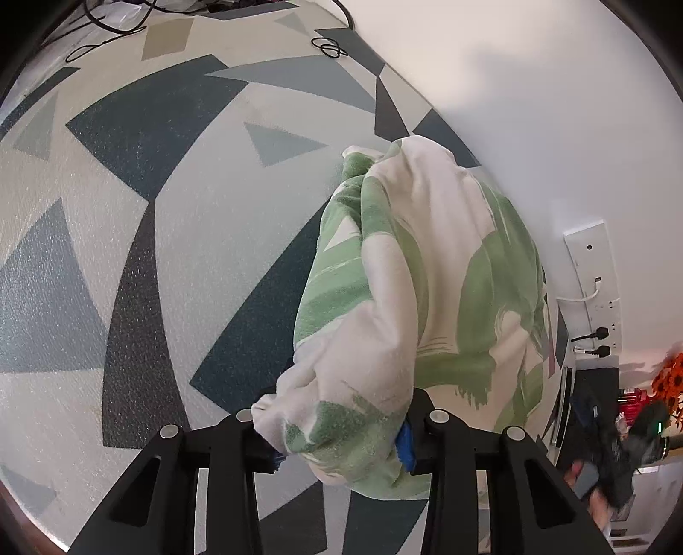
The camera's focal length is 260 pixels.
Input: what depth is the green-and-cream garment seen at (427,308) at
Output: Somewhere near 0.139 m.
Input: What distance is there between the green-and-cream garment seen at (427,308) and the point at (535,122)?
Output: Best guess: 0.351 m.
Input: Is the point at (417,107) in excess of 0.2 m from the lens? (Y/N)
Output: Y
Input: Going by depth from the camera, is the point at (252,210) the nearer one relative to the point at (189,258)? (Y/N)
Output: N
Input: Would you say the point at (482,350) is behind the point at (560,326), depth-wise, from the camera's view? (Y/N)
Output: N
